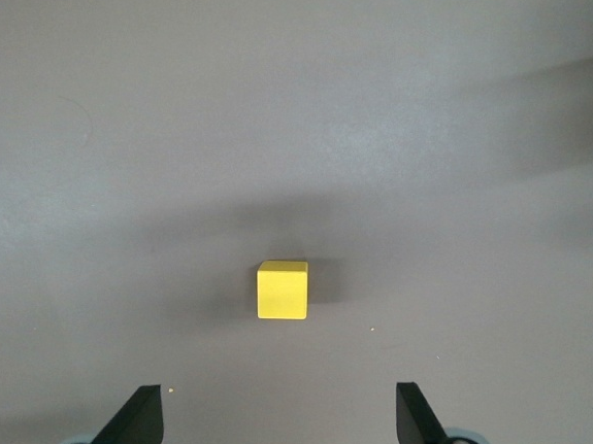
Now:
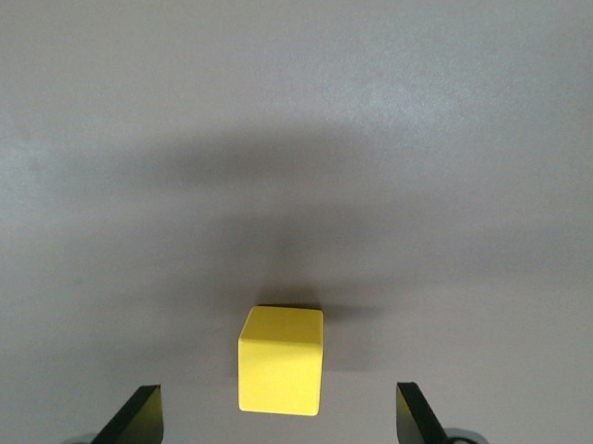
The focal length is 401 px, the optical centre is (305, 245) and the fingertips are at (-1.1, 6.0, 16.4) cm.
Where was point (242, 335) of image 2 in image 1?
[260, 269]
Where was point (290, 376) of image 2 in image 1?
[289, 293]
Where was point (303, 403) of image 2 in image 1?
[297, 310]
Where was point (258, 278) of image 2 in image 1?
[267, 243]
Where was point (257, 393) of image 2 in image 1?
[269, 305]
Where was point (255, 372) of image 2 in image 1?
[267, 292]
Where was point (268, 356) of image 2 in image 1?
[276, 280]
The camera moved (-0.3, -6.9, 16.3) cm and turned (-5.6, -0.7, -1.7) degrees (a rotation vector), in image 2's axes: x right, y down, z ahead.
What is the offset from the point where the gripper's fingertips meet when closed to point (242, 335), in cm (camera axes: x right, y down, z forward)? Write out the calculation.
In image 1: (260, 269)
Lens distortion: small
Without the rotation = (260, 269) rotated by (5.6, 0.7, 1.7) degrees = (265, 229)
Parallax in y = 229 - 335 = -106 px
Pixels from centre = 229 - 245 = -16 px
Depth = (focal length × move down - pixels from centre × move ahead) / parallax = (401 × (-6.9) - (-16) × 16.3) / (-106) = (-2766.9 - (-260.8)) / (-106) = -2506.1 / (-106) = 23.6 cm
Right of the camera = (x - centre x) × depth / focal length = (242 - 305) × 23.6 / 401 = -3.7 cm
Down from the camera = (y - centre y) × depth / focal length = (335 - 245) × 23.6 / 401 = 5.3 cm
From the fingertips = (right, down, depth) - fingertips = (-3.7, 5.3, 23.6) - (-1.1, 6.0, 16.4) = (-2.6, -0.7, 7.2) cm
Would closing now pinch that exact spot? no
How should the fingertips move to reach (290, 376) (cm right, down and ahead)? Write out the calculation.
In image 1: (289, 293)
Lens distortion: small
Without the rotation = (289, 293) rotated by (5.6, 0.7, 1.7) degrees = (293, 253)
Parallax in y = 253 - 376 = -123 px
Pixels from centre = 253 - 245 = 8 px
Depth = (focal length × move down - pixels from centre × move ahead) / parallax = (401 × (-6.9) - 8 × 16.3) / (-123) = (-2766.9 - 130.4) / (-123) = -2897.3 / (-123) = 23.6 cm
Right of the camera = (x - centre x) × depth / focal length = (290 - 305) × 23.6 / 401 = -0.9 cm
Down from the camera = (y - centre y) × depth / focal length = (376 - 245) × 23.6 / 401 = 7.7 cm
From the fingertips = (right, down, depth) - fingertips = (-0.9, 7.7, 23.6) - (-1.1, 6.0, 16.4) = (0.2, 1.7, 7.2) cm
Would closing now pinch that exact spot? no
